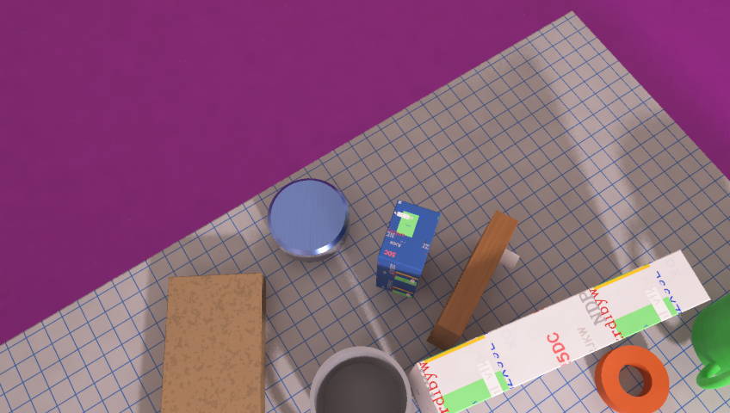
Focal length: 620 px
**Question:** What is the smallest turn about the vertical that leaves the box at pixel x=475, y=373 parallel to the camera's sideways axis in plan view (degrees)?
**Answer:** 23 deg

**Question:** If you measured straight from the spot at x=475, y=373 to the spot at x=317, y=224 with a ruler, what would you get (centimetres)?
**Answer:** 23.0 centimetres

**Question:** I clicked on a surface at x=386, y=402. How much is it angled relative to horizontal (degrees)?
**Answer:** 0 deg

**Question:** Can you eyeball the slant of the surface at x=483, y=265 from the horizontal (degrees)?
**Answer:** 0 deg

